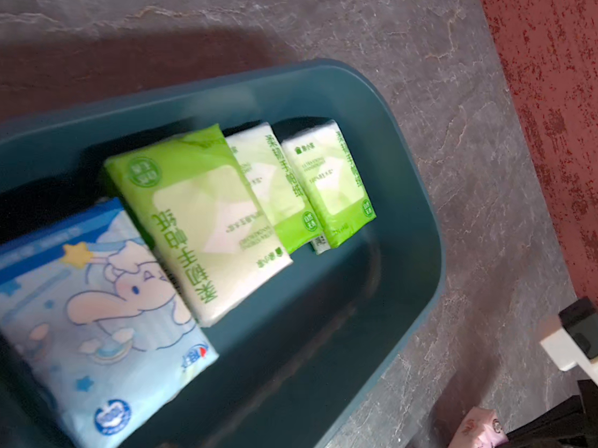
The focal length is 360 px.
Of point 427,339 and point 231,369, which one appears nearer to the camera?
point 231,369

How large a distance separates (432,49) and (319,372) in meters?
0.39

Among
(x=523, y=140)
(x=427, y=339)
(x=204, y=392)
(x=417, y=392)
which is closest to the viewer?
(x=204, y=392)

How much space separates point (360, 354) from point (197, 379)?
0.304 feet

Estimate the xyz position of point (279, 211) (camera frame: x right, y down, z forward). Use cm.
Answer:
(-1.0, -0.6, 22.3)

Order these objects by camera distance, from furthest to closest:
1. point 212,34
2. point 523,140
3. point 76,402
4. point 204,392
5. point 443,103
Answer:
point 523,140 → point 443,103 → point 212,34 → point 204,392 → point 76,402

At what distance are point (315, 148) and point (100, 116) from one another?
0.13 meters

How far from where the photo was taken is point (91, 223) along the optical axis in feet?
0.48

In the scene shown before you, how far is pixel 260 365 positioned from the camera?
0.734 ft

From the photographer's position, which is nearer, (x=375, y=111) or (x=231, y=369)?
(x=231, y=369)

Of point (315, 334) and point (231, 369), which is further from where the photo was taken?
point (315, 334)

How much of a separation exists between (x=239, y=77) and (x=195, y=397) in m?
0.16

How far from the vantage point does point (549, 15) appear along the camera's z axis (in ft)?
1.77

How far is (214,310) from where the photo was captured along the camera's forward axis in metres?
0.16

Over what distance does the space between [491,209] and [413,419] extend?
0.910ft

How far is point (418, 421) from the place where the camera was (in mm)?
287

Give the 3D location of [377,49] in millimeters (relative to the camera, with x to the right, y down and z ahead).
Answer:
(83, -165, 376)

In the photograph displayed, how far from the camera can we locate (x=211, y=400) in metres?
0.20

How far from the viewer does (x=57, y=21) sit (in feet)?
0.72

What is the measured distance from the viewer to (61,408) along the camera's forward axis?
12.6 centimetres

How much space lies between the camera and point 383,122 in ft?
0.84

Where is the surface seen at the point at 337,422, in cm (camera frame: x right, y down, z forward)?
(1.9, 9.1, 17.0)

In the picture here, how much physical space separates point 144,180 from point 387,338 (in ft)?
0.50
